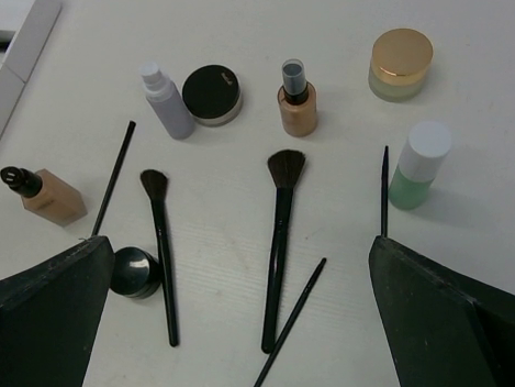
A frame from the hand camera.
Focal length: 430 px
If this photo were rotated 90 degrees clockwise, would the grey bottle near 165,102 be below or above the gold-lidded jar near 401,64?
1: above 2: below

1

To slide the gold-lidded jar near 401,64 toward the tan bottle near 295,104, which way should I push it, right or left, from the camera's view?
1: left 2: right

1

If the wrist rolled 180 degrees so the camera is upside down, would the black compact near 214,95 show up to the right or left of the tan bottle near 295,104?
1: left 2: right

2

From the camera's view, which way, right or left, would the gripper need to slide to meet the beige bottle near 49,195?
1: right 2: left

2

Which way, leftward or rightward in the camera's view, must the beige bottle near 49,195 be slid to knock into the grey bottle near 165,102?
1: rightward 2: leftward

1

